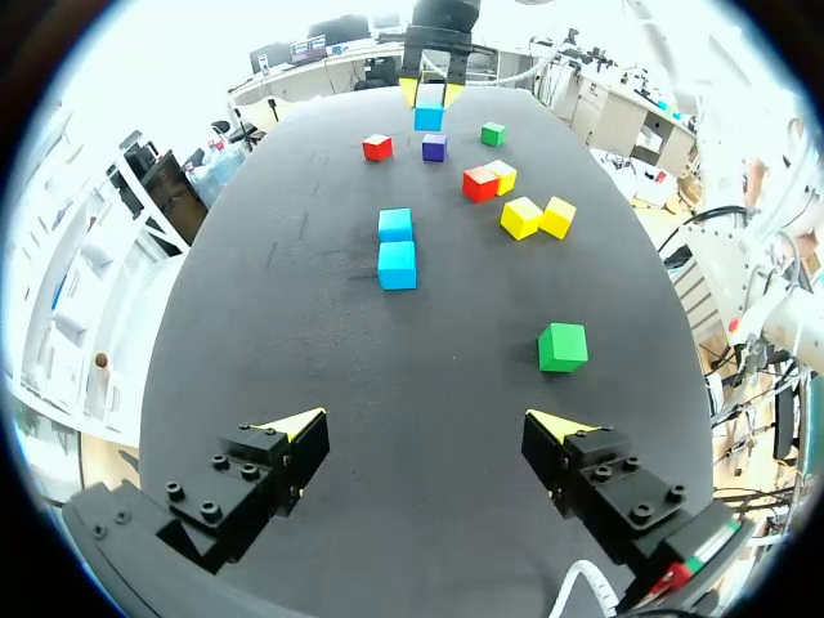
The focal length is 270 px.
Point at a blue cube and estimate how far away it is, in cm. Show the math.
Pixel: (395, 256)
Endpoints: (397, 242), (397, 289)
Apparent span = 289 − 242 = 47 px
Real span ≈ 4.0 cm
Depth = focal length × real span ÷ apparent span = 270 × 4.0 ÷ 47 = 23.0 cm
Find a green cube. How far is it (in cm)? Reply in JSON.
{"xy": [561, 344], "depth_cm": 18.4}
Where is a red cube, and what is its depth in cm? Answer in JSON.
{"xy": [479, 180], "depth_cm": 27.3}
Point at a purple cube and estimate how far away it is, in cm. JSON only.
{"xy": [433, 142], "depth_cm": 31.4}
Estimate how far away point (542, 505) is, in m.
0.155
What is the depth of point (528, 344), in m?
0.216
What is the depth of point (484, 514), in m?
0.156
